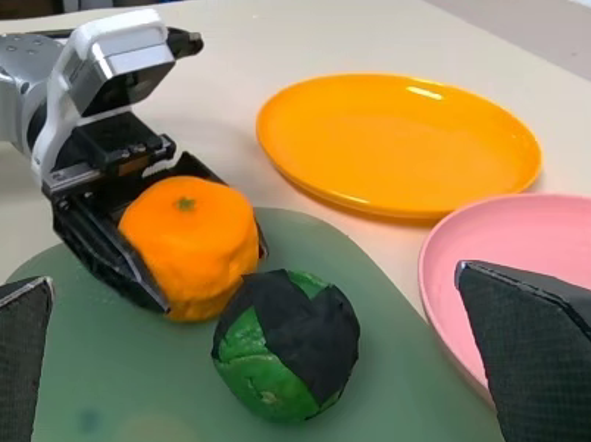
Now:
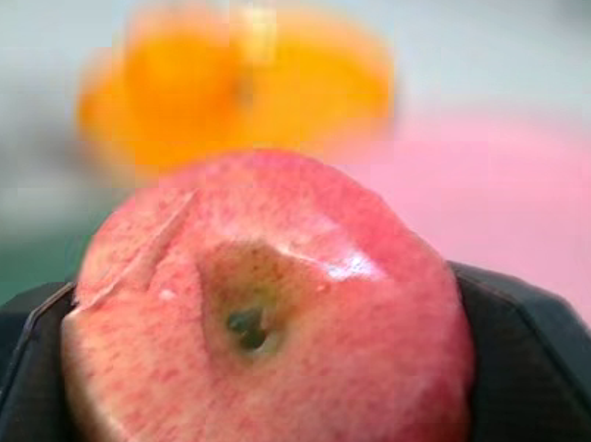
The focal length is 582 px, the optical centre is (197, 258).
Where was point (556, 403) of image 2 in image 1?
on the gripper
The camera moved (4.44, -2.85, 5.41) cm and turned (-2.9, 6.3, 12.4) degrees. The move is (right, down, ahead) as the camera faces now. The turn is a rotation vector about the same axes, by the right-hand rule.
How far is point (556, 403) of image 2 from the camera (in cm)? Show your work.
Same point in image 1: it moves with the camera, so can't triangulate
Depth by eye ≈ 6.2 cm
